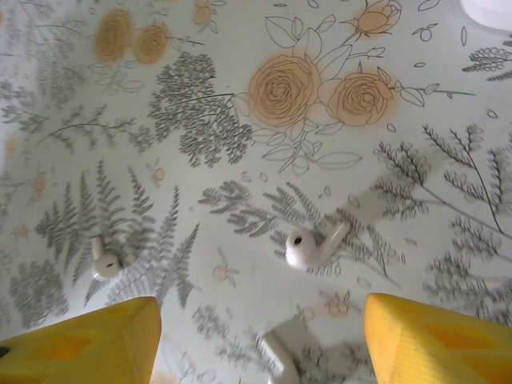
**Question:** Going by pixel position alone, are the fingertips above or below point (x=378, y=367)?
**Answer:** Above.

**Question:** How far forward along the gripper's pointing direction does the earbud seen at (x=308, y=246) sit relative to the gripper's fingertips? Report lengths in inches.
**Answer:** 1.8

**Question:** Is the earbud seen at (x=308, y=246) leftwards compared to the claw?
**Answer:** Nope.

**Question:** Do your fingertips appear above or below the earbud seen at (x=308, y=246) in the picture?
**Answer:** Below.

